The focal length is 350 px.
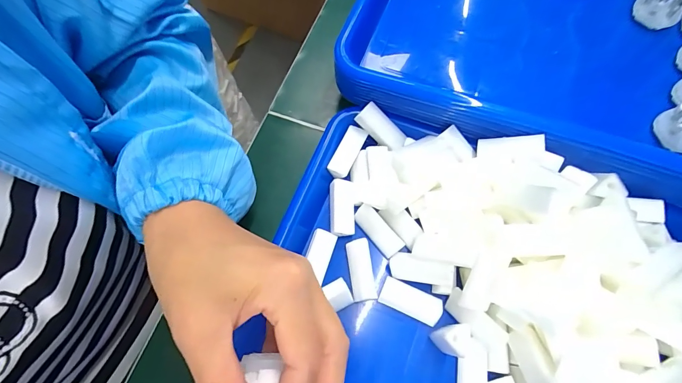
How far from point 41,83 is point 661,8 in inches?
17.59

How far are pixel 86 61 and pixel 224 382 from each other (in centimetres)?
19.9

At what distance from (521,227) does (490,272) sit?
3.5cm

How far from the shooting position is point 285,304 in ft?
0.551

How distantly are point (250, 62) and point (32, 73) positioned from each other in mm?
1353

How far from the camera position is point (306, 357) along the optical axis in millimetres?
167

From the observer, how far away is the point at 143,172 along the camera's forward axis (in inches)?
7.66

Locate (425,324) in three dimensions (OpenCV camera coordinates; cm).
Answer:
(6.3, 10.0, 26.0)

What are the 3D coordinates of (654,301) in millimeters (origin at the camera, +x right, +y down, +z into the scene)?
(177, 62, 194)

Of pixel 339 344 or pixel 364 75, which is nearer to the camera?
pixel 339 344

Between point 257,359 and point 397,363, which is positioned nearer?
point 257,359

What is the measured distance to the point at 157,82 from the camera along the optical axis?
234 millimetres

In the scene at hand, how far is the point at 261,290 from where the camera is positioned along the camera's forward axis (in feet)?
0.552

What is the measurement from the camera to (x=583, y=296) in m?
0.206

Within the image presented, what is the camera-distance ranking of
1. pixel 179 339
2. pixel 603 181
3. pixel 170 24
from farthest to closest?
pixel 170 24 > pixel 603 181 > pixel 179 339

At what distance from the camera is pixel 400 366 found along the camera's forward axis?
25.6 cm

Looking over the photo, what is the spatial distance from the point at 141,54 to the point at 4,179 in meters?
0.130

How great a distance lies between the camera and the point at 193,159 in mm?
218

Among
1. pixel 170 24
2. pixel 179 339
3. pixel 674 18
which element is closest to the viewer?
pixel 179 339

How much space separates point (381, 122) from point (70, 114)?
20.5 cm

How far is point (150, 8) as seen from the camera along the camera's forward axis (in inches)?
9.18

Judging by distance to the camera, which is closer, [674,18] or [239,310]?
[239,310]

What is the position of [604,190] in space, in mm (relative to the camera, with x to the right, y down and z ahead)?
(178, 0, 232)
